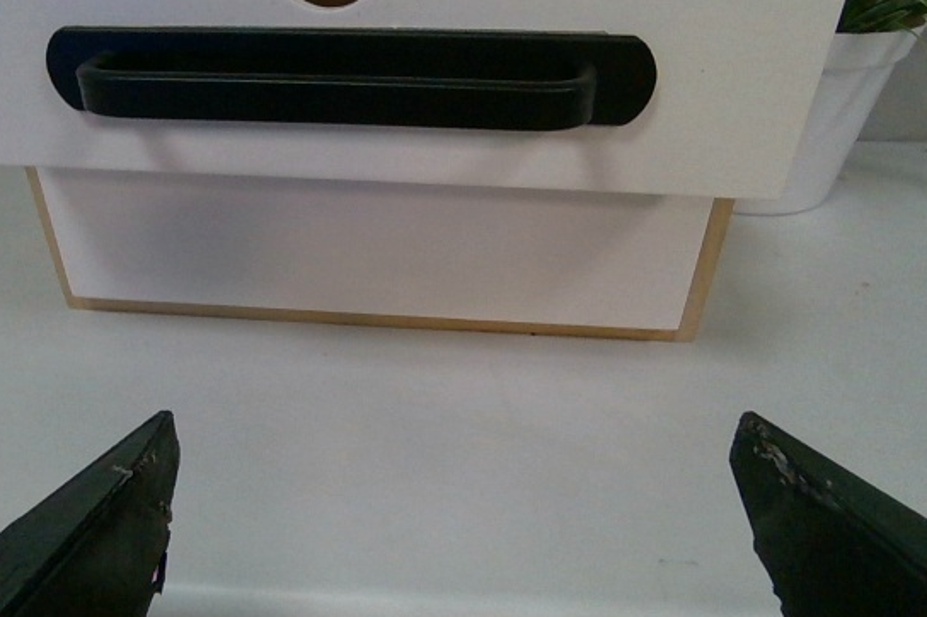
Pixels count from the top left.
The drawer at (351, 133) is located 167mm from the end effector's fingertips.
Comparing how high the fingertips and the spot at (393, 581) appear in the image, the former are higher.
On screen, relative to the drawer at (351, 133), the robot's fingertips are lower.
